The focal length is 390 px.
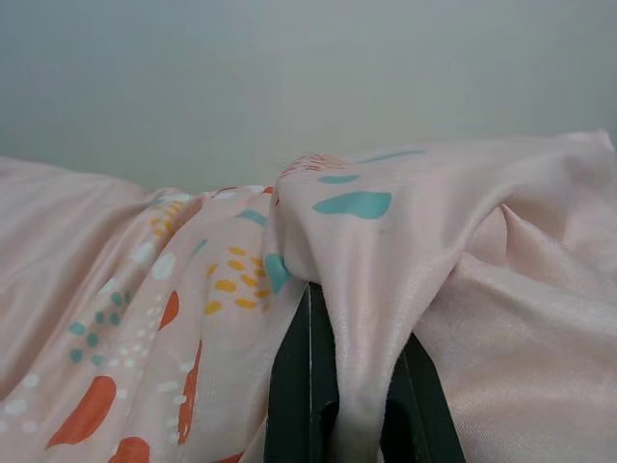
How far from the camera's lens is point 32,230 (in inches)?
9.59

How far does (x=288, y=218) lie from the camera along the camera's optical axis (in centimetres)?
11.5

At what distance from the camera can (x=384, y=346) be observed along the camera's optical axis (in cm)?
7.4

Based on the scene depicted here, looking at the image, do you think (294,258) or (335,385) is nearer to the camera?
(335,385)

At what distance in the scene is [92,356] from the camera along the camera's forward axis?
0.184 m

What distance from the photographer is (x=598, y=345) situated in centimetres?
9.0

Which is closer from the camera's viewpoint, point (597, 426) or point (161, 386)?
point (597, 426)

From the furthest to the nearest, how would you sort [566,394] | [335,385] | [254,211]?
1. [254,211]
2. [566,394]
3. [335,385]

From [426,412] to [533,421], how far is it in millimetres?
37

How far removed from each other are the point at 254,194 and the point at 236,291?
0.123m

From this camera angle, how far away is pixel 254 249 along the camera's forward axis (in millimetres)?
164

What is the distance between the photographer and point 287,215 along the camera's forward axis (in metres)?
0.116

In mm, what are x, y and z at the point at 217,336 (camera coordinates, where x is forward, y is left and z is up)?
(129, 29, -36)

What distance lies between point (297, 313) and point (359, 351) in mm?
15

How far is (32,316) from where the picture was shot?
198 millimetres

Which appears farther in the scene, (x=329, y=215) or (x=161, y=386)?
(x=161, y=386)

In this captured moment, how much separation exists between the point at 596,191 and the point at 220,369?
0.142m

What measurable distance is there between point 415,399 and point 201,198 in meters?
0.228

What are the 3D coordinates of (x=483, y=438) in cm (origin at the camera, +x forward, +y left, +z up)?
(8.3, -3.7, -4.4)

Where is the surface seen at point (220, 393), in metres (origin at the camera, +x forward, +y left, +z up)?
(0.109, 0.024, -0.046)

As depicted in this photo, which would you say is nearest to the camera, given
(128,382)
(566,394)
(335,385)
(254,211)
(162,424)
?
(335,385)

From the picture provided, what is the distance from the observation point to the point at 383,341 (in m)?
0.075

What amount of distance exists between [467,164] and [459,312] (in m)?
0.049
